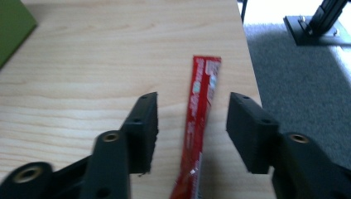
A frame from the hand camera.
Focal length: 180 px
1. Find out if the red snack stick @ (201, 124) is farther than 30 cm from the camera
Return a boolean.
False
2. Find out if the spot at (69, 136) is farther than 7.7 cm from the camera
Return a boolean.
True
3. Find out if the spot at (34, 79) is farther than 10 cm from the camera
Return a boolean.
True
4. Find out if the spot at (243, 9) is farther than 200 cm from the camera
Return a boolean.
False
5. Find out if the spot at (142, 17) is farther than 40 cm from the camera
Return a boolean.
False
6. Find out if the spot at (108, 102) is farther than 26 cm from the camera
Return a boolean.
False
